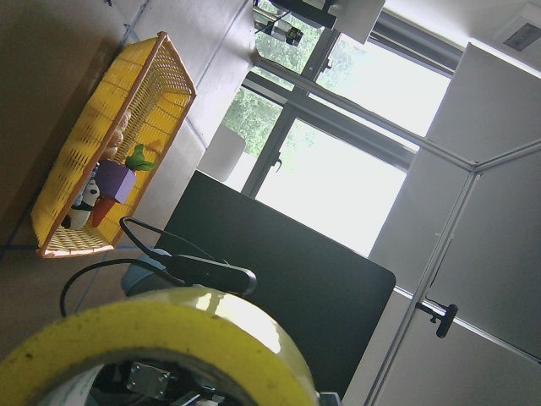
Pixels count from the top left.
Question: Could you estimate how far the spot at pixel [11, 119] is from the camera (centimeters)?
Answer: That's 49.4 centimeters.

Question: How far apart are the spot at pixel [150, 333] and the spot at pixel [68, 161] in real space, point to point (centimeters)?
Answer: Close to 58.5 centimeters.

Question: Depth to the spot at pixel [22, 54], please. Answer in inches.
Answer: I'd estimate 18.1 inches.

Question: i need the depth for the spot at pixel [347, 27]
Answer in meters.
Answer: 1.344 meters, roughly.

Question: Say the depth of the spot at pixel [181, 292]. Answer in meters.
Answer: Around 0.122 meters.

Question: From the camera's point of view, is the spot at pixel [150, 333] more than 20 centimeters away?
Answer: no

